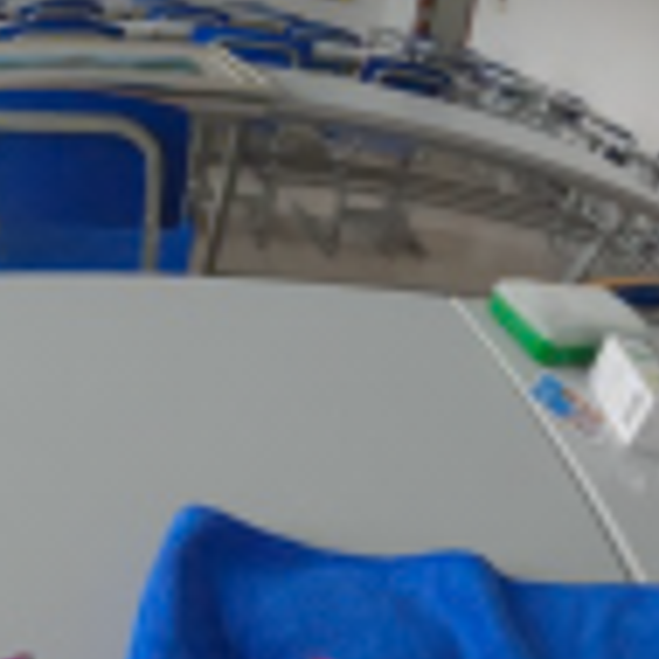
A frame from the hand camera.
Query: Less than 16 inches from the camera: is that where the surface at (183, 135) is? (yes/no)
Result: no
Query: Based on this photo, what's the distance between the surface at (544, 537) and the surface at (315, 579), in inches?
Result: approximately 5.5 inches
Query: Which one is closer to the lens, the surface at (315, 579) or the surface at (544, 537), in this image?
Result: the surface at (315, 579)
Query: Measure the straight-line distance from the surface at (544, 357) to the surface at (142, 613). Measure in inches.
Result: approximately 13.8 inches
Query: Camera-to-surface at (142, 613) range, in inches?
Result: approximately 6.9 inches
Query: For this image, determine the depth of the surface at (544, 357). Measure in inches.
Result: approximately 17.1 inches
